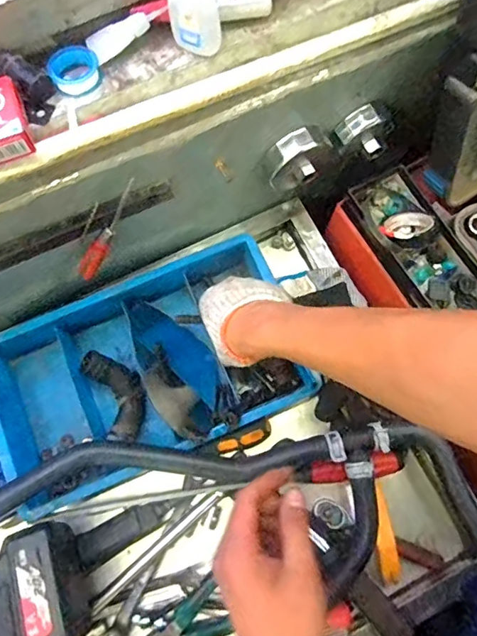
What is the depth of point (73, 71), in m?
0.413
